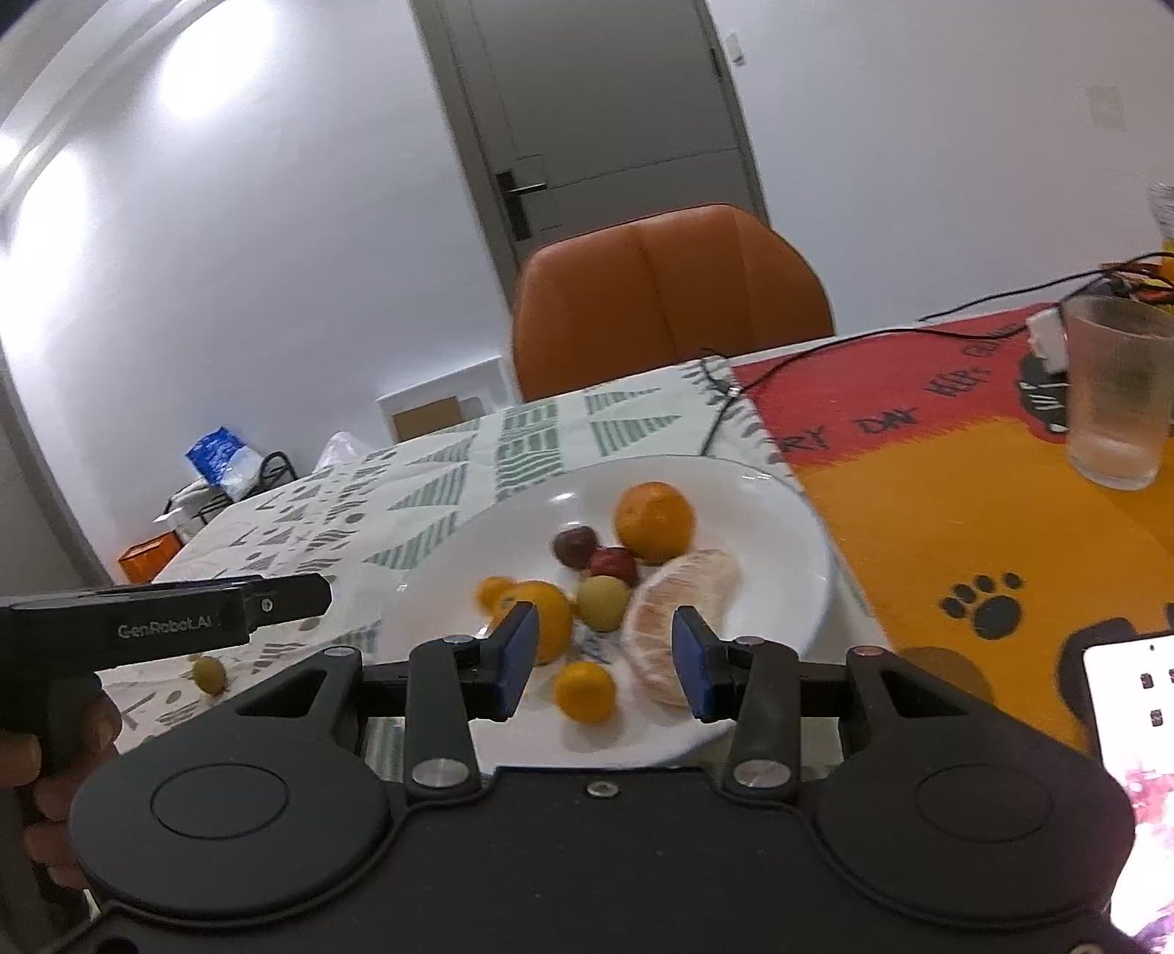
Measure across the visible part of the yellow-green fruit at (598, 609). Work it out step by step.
Actual span ≈ 2.5 cm
Edges: (592, 629), (609, 577)
Span in pixels = sqrt((609 - 592)^2 + (629 - 577)^2) = 55 px
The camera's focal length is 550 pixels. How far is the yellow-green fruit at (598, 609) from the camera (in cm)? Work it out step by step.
Depth = focal length * actual span / span in pixels = 550 * 2.5 / 55 = 25.0 cm
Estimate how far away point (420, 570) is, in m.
0.279
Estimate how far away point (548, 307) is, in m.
0.750
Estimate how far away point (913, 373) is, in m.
0.419
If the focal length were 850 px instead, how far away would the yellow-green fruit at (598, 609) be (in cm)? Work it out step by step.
Depth = focal length * actual span / span in pixels = 850 * 2.5 / 55 = 38.6 cm
